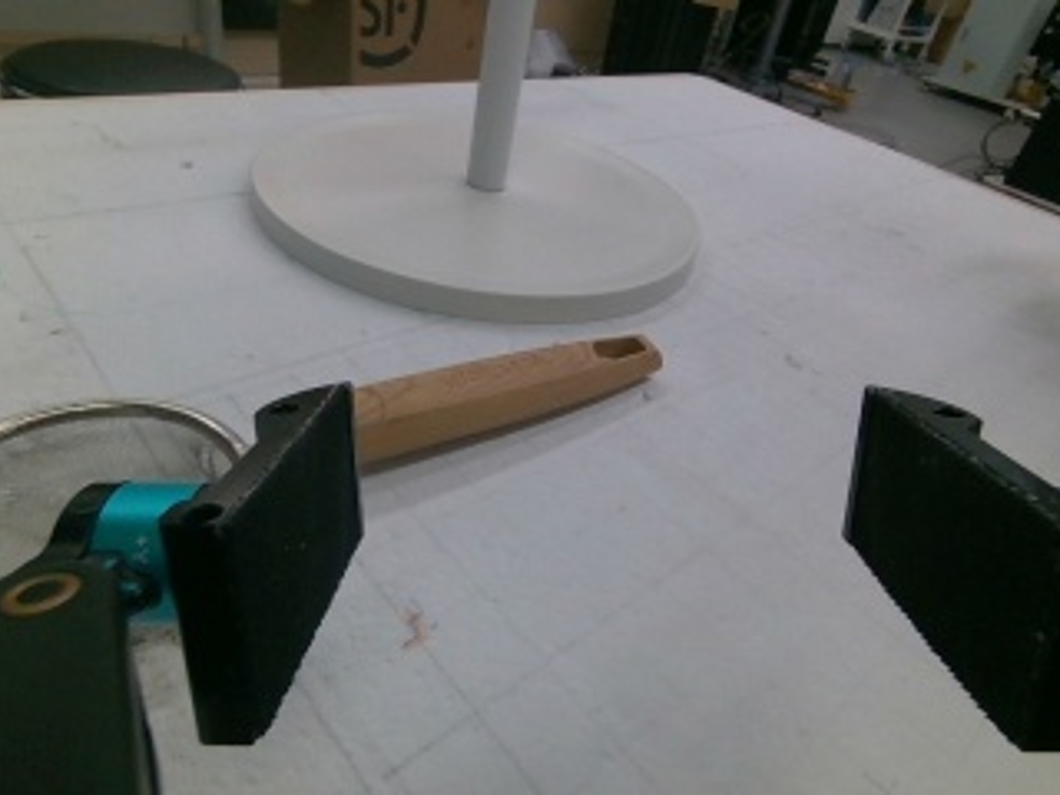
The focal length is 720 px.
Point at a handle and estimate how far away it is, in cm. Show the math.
Position in the image: (498, 395)
Edges: (496, 357), (516, 427)
Apparent size = sqrt((516 - 496)**2 + (427 - 357)**2) = 73 px
Actual size ~ 2.2 cm
Distance from the camera = focal length * actual size / apparent size = 720 * 2.2 / 73 = 21.7 cm
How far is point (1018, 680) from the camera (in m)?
0.072
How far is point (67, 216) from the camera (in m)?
0.276
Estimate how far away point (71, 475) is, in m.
0.177
